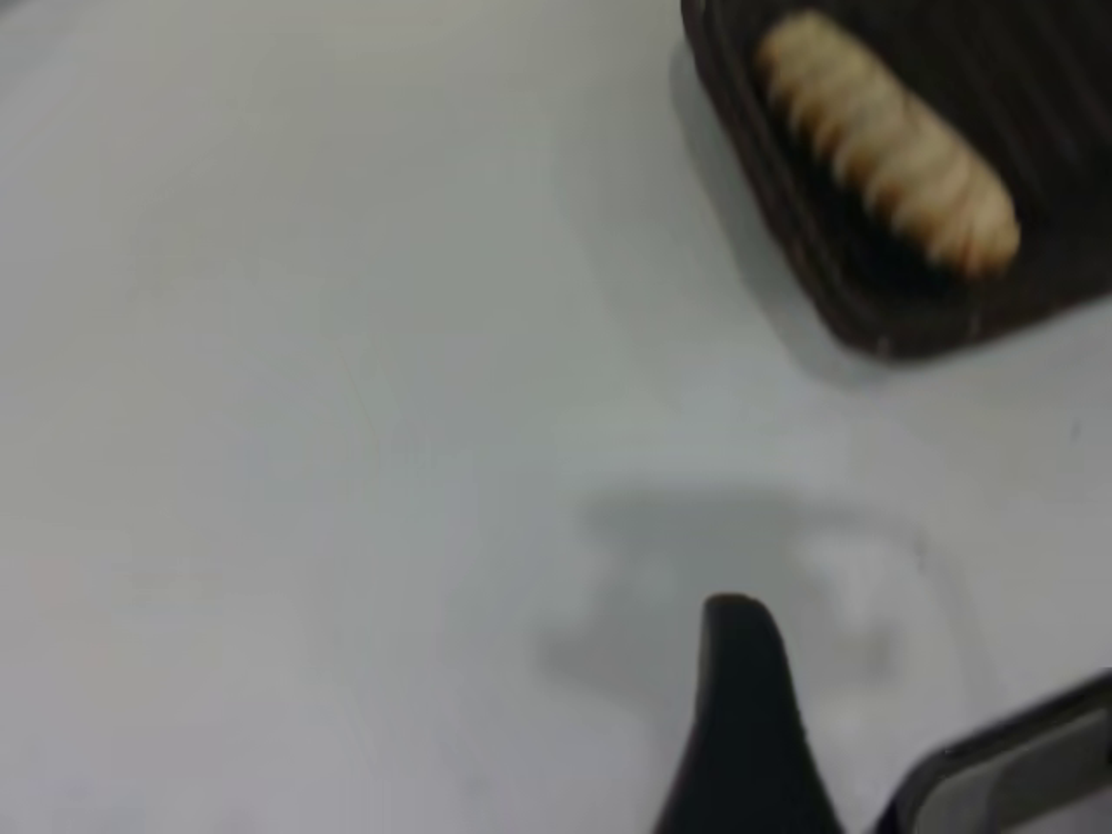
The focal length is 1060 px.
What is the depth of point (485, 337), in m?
0.536
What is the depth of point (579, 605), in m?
0.520
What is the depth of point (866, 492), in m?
0.505
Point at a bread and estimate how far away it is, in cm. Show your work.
Location: (886, 139)
Endpoints: (765, 36), (1011, 262)
Apparent size = sqrt((1011 - 765)^2 + (262 - 36)^2) = 334 px
Actual size: about 14.3 cm
Distance = focal length * actual size / apparent size = 1060 * 14.3 / 334 = 45.4 cm
